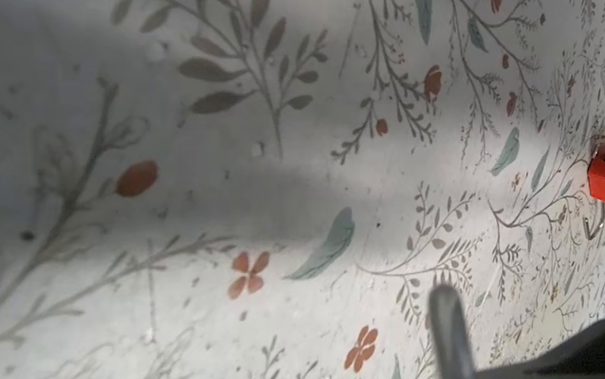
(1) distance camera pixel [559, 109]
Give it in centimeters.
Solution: 28.7 centimeters
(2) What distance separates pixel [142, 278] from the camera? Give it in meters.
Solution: 0.118 meters
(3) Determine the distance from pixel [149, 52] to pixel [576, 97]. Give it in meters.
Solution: 0.296 meters
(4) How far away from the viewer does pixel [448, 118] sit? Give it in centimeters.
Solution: 19.0 centimeters
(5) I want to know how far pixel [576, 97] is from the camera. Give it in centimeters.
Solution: 30.9 centimeters
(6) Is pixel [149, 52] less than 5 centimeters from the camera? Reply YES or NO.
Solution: NO
